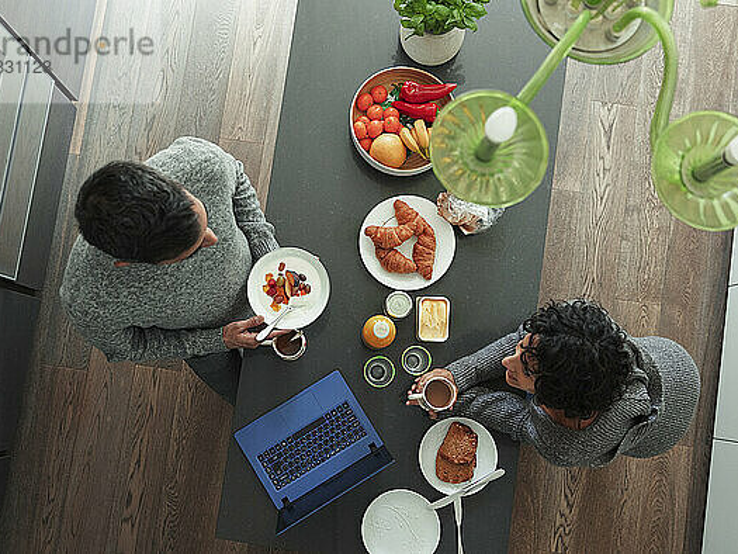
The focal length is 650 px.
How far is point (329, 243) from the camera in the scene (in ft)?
5.60

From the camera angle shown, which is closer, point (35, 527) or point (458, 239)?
point (458, 239)

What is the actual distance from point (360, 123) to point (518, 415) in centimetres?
85

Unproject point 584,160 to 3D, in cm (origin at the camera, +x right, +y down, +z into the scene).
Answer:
(84, -45, 253)

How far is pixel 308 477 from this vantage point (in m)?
1.59

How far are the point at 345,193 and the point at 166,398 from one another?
3.88ft

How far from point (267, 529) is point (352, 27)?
1324 mm

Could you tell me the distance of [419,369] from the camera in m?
1.66

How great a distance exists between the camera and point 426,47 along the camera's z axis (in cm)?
168

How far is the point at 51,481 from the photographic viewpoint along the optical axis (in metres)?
2.37

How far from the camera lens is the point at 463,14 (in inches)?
59.4

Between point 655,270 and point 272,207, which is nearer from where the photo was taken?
point 272,207

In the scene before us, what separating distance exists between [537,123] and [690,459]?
6.68ft

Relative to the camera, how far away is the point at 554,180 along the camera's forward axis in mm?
2494

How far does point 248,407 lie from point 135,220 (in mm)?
590

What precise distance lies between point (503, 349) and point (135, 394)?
1450 mm

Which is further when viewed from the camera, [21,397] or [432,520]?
[21,397]

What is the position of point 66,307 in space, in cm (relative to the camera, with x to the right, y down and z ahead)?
(-69, 7, 148)

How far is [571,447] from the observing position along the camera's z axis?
1.63 meters

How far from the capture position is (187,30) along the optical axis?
260cm

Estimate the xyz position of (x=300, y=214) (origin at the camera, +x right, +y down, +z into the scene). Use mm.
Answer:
(-181, -165, 1717)
